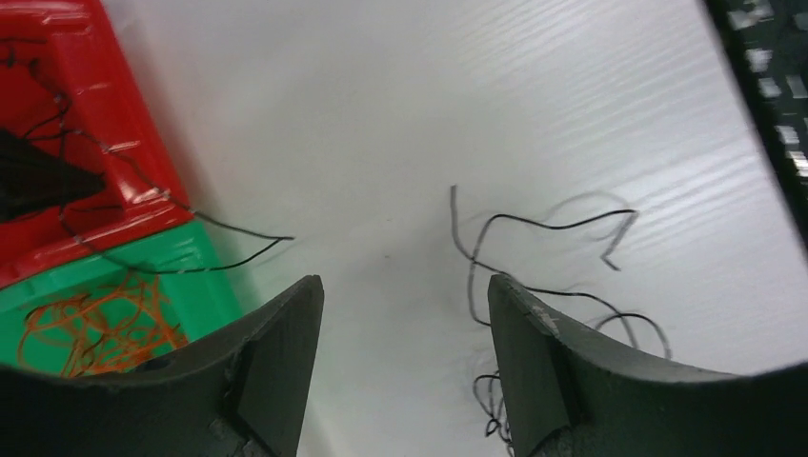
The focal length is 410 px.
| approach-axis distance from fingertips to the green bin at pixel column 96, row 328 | 4.1 cm |
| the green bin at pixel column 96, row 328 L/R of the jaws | left |
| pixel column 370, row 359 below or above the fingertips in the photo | below |
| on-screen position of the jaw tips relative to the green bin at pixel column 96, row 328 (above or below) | above |
